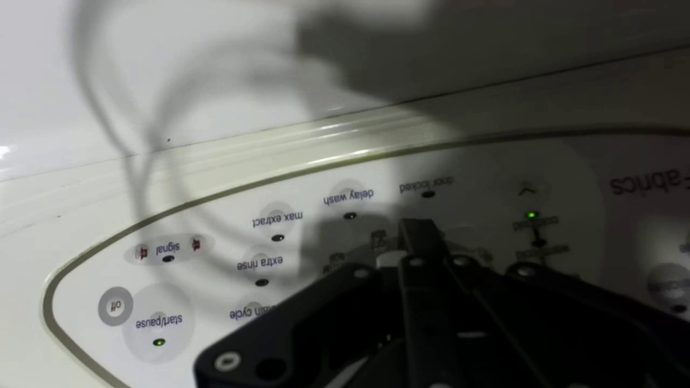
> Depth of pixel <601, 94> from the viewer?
18.2 cm
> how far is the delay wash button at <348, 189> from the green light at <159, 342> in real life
11.4 cm
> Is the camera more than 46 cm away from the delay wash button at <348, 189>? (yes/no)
no
